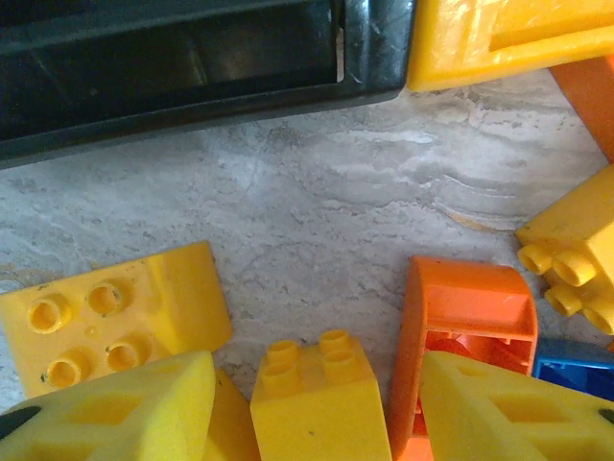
lens-to-yellow brick seen at column 312, row 404 distance: 3.5 inches
camera-to-point at column 157, row 295 distance: 4.0 inches
the point at column 295, row 405-the point at column 73, row 222 closer to camera: the point at column 295, row 405
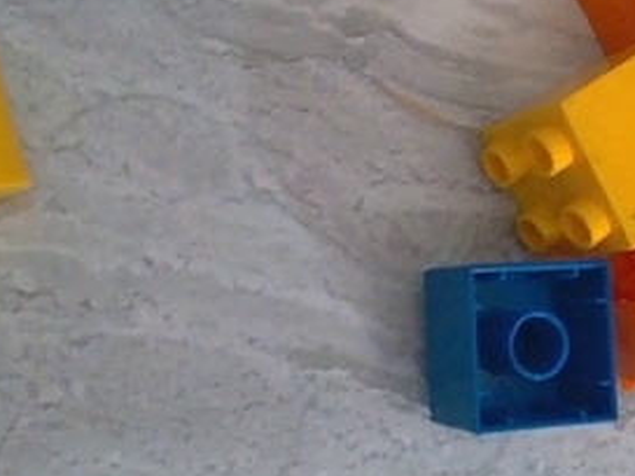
lens-to-blue lego seen at column 524, row 348 distance: 7.1 inches
camera-to-point at column 59, row 474 distance: 6.6 inches
